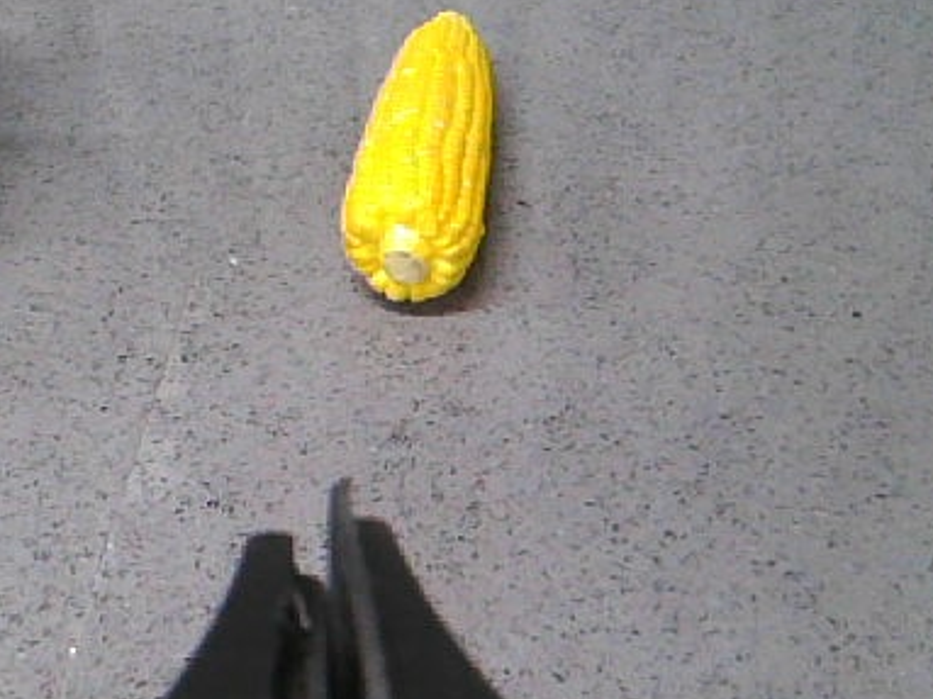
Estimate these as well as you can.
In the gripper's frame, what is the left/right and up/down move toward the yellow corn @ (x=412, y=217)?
Right: 3.3 centimetres; down: 4.8 centimetres.
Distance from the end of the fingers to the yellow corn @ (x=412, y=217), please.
29.9 centimetres.
